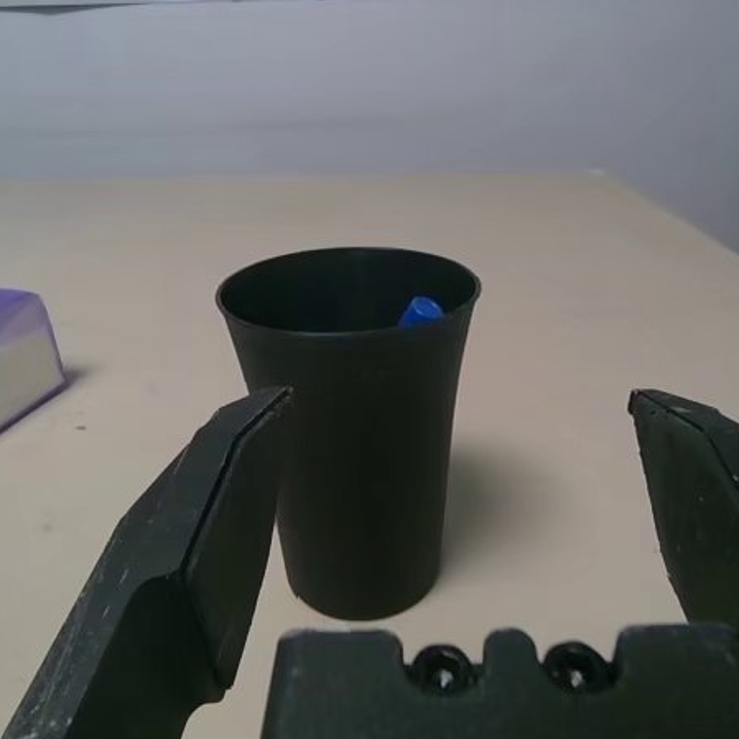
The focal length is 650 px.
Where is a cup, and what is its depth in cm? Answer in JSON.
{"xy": [313, 315], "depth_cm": 24.3}
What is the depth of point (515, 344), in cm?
44.1
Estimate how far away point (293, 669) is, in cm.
6.2
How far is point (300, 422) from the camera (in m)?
0.193
